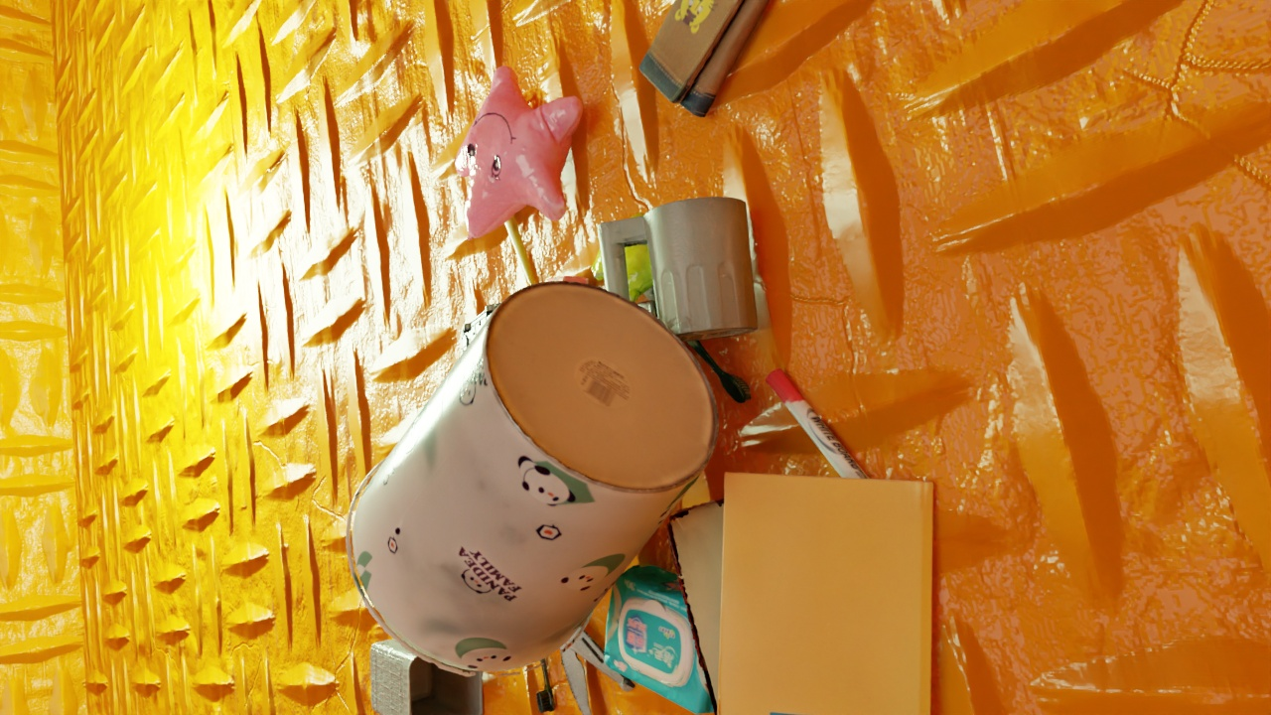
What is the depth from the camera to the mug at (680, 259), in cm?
73.6
